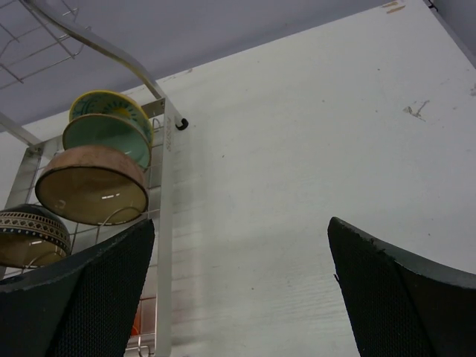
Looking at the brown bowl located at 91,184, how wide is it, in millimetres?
About 119 millimetres
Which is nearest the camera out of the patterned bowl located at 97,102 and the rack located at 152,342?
The rack
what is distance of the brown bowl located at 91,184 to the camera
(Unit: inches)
About 15.3 inches
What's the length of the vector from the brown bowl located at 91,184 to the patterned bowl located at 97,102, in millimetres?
About 119 millimetres
